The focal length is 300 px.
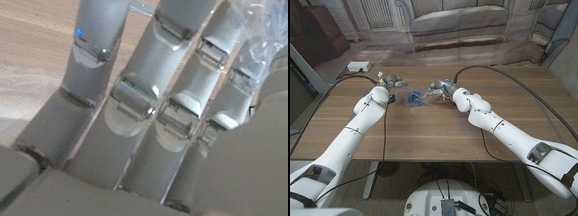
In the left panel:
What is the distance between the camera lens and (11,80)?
456 millimetres

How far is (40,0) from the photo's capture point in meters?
0.266

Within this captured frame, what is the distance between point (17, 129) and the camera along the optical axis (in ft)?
1.475

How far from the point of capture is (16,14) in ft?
0.967

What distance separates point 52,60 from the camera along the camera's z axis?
17.11 inches

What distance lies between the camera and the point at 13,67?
0.461 m
